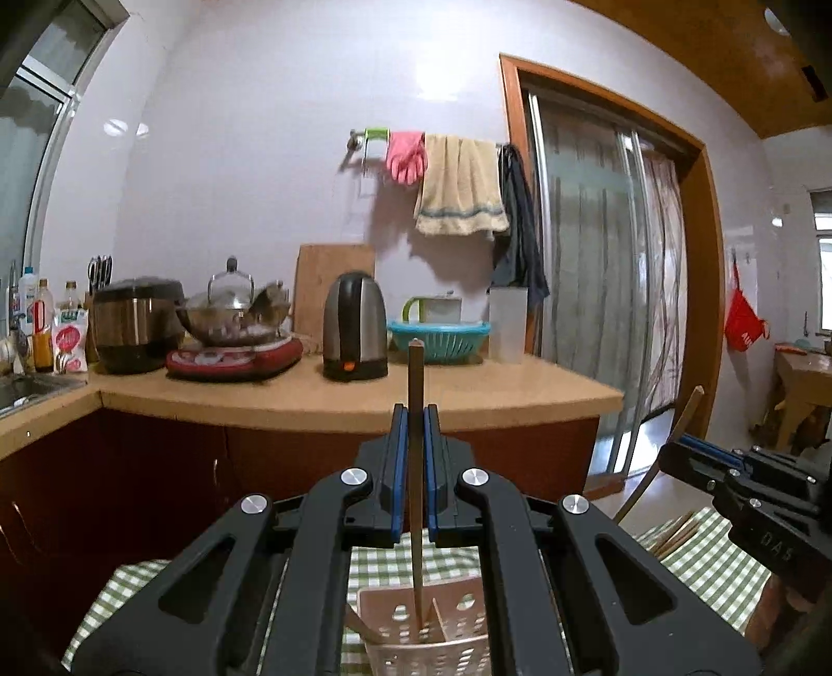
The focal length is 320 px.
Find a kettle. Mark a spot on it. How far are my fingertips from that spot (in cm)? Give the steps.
Where the fingertips would meet: at (414, 419), depth ≈ 13.1 cm
Kettle: at (353, 311), depth ≈ 63.7 cm
Forward = object depth - fingertip depth = 63.7 - 13.1 = 50.6 cm
Right of the fingertips ≈ -12.4 cm
Down from the fingertips ≈ -8.4 cm
Distance = √(forward² + right² + down²) = √(50.6² + (-12.4)² + (-8.4)²) = 52.8 cm
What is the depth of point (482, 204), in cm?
95.5
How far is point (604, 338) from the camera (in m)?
1.477
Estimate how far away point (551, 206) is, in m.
1.377
